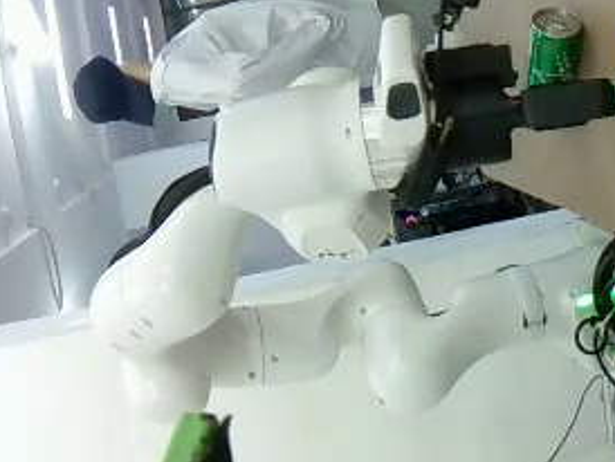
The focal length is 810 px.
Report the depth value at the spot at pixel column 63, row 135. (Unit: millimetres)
~4312mm
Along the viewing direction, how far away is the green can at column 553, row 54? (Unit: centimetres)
~77.9cm
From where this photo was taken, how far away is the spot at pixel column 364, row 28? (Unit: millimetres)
~1917mm
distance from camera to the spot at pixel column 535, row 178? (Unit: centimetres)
~103.0cm
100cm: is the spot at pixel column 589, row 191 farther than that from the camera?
No
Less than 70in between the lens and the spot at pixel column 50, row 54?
No
